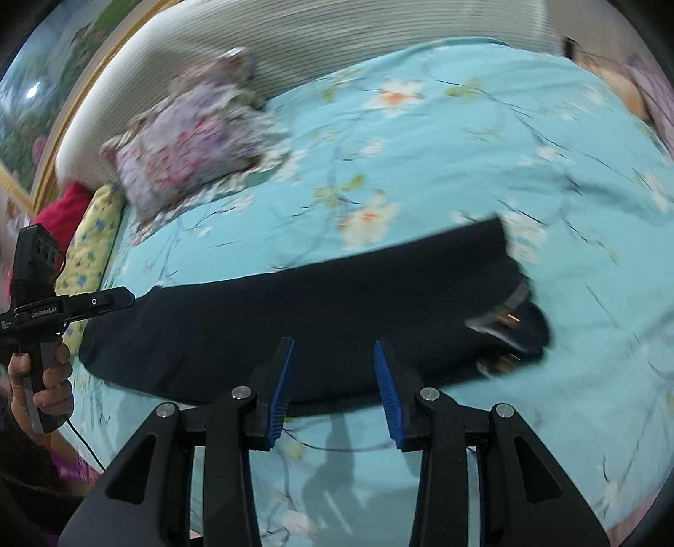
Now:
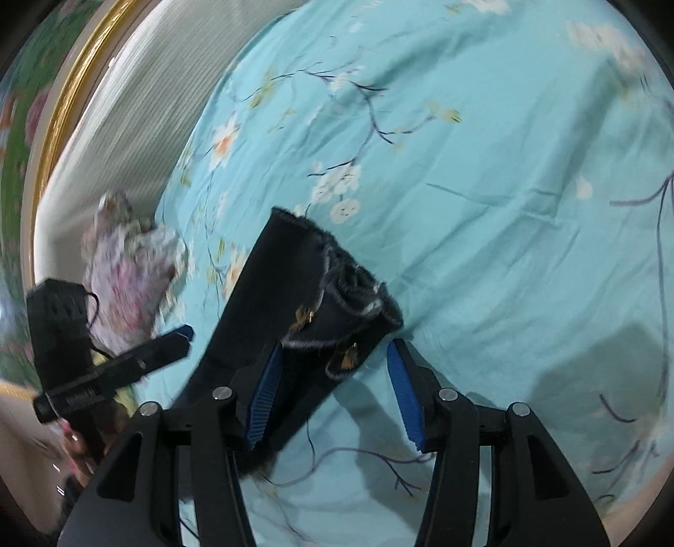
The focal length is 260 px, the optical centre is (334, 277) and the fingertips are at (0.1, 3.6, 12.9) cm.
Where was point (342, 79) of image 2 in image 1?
[553, 155]
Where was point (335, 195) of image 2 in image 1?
[521, 237]
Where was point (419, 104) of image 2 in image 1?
[595, 227]
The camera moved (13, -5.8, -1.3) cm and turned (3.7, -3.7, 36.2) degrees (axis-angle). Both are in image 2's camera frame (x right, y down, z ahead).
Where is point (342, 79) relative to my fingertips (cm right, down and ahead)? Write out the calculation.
Same point in image 1: (553, 155)
Lens distortion: too large to triangulate
Depth by eye ~ 21.4 cm
Right of the camera ~ 0.9 cm
Down from the camera ~ -20.8 cm
Offset = (right, down, depth) - fingertips = (0.9, -20.8, 21.4) - (0.1, 3.6, 12.9) = (0.8, -24.4, 8.5) cm
If I closed now, would that point be between the fingertips? no
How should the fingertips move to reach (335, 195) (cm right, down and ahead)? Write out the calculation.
Same point in image 1: (521, 237)
Lens distortion: too large to triangulate
Depth by eye ~ 19.6 cm
Right of the camera ~ 0.1 cm
Down from the camera ~ -6.4 cm
Offset = (right, down, depth) - fingertips = (0.1, -6.4, 19.6) - (0.1, 3.6, 12.9) = (0.0, -10.0, 6.7) cm
If I closed now, would that point be between the fingertips? no
